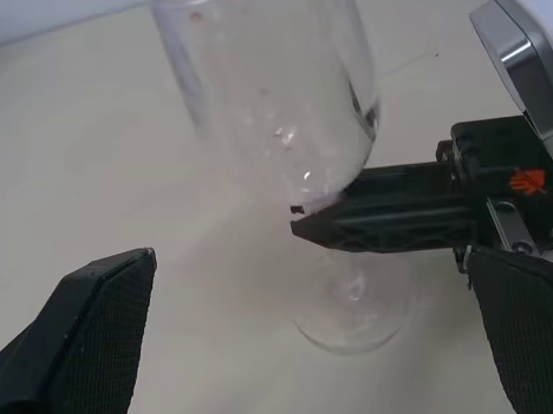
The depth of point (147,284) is 0.097 m.
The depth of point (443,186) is 0.184 m.
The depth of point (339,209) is 0.189 m.
